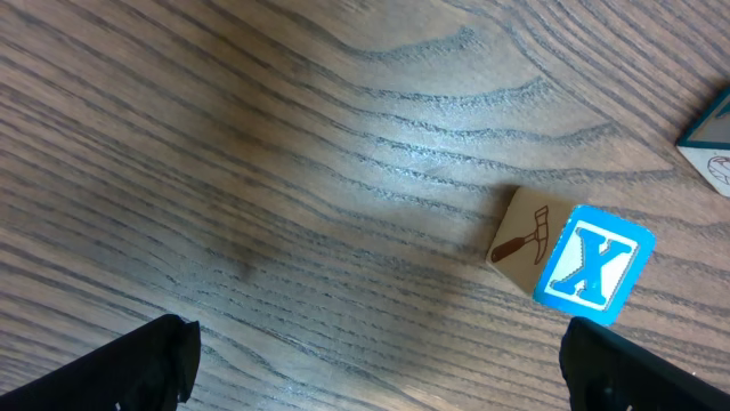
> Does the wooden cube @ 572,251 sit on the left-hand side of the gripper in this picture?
Nope.
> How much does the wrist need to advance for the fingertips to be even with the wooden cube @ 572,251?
Around 1.8 centimetres.
